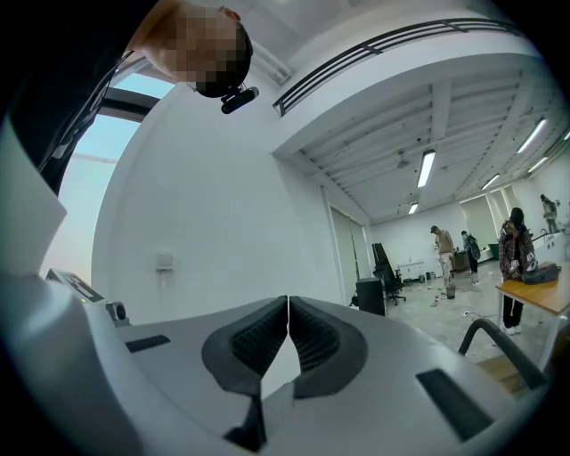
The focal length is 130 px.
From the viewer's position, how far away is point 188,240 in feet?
2.051

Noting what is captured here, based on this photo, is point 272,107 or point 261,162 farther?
point 272,107

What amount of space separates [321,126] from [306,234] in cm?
111.4

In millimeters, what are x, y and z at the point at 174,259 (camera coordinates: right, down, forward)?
(-578, 146, 547)

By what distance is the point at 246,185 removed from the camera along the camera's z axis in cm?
101.3

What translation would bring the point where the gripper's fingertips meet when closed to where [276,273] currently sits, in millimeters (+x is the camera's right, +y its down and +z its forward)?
(-90, 285, 911)

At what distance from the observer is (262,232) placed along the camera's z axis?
1021mm

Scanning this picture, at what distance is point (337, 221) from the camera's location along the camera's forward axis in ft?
9.473

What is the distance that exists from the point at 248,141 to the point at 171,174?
825mm

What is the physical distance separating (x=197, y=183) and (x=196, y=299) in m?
0.684

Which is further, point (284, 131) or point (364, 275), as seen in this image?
point (364, 275)

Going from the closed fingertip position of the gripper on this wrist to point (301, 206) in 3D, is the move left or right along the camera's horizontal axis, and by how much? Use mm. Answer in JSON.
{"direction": "right", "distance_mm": 152}

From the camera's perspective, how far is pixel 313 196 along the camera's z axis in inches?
73.02

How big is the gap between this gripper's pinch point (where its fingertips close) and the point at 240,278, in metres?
0.789

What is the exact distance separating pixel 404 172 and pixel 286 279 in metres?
3.011

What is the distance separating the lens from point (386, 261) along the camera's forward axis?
4054 millimetres

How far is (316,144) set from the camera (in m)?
1.566

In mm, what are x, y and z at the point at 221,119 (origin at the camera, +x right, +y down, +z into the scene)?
(-623, -1022, 951)

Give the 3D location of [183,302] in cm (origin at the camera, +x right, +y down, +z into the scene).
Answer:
(-53.1, 36.0, 52.2)

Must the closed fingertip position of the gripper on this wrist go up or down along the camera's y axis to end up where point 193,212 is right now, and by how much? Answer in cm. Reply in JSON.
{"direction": "up", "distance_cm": 15.8}

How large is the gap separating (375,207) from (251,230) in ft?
14.068

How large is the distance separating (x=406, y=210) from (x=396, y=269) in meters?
2.121

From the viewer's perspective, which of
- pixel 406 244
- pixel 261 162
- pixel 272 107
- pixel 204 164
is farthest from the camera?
pixel 406 244

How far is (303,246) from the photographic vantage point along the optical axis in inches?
54.00

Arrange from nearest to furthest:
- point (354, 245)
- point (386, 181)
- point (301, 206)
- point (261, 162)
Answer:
point (261, 162) → point (301, 206) → point (386, 181) → point (354, 245)

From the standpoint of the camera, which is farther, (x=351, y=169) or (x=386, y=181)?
(x=386, y=181)

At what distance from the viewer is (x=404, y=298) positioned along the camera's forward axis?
104.51 inches
